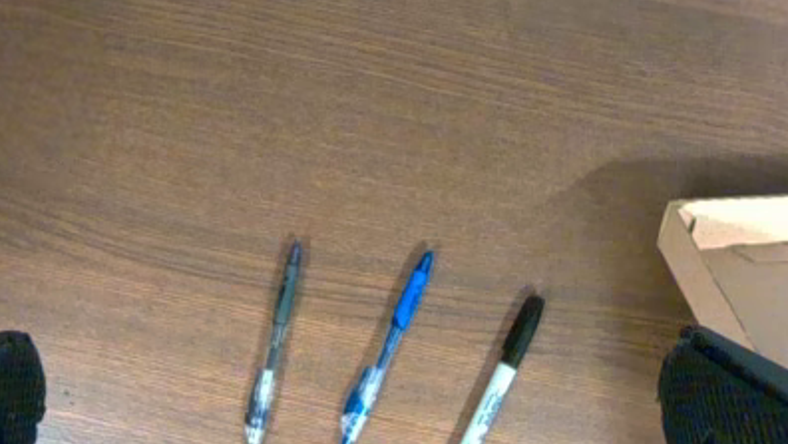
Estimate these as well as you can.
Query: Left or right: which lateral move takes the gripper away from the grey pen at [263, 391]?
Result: right
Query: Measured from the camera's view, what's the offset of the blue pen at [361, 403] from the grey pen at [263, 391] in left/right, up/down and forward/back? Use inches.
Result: 2.6 right; 0.3 down; 0.1 back
